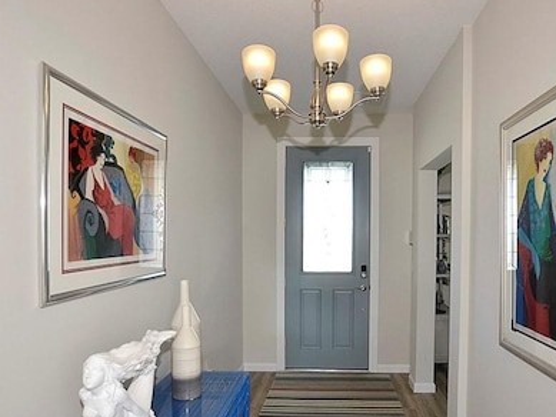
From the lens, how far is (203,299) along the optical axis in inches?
114

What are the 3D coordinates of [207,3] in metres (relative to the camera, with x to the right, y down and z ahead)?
(-0.34, -1.03, 2.25)

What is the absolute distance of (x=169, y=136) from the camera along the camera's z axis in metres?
2.34

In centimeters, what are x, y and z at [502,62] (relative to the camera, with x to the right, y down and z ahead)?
(105, -68, 188)

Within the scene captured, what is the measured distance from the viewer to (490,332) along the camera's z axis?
1.90 meters

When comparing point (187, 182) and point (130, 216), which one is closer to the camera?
point (130, 216)

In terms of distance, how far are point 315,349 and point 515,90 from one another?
3.07 meters

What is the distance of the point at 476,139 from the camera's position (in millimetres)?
2218

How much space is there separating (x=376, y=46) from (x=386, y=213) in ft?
5.91

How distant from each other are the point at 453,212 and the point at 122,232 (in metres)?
1.84

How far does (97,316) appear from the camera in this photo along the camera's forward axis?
1596 millimetres

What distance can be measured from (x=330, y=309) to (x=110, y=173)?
2834 millimetres

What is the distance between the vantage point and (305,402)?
10.8 feet

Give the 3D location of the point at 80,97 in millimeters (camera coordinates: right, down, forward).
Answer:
(-664, -370, 1528)

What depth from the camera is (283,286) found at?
4.10 metres

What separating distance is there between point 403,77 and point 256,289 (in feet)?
7.81

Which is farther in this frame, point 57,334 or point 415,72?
point 415,72

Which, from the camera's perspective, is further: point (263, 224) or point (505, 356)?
point (263, 224)

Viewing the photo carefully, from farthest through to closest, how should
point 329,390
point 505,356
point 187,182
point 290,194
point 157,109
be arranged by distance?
point 290,194 > point 329,390 > point 187,182 > point 157,109 > point 505,356

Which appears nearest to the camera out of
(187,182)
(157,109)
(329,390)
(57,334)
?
(57,334)

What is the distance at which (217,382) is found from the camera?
2.03 m

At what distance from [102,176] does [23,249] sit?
47 centimetres

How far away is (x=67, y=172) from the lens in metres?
1.45
